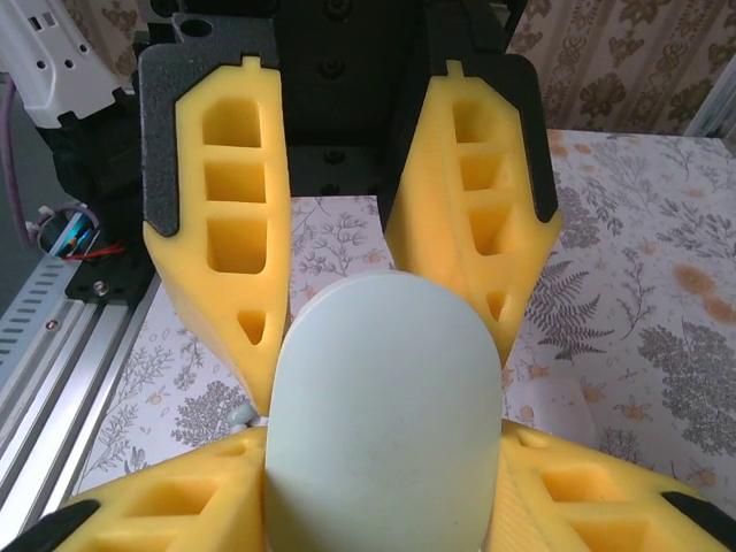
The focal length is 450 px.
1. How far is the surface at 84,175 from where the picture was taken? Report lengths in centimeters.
About 37.7 centimeters
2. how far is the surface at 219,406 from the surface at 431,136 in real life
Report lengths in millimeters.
About 330 millimeters
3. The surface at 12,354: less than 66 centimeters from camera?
Yes
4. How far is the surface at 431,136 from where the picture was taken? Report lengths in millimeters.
About 98 millimeters
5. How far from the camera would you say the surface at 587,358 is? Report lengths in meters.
About 0.404 meters
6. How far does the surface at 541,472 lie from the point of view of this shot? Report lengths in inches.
About 2.8 inches
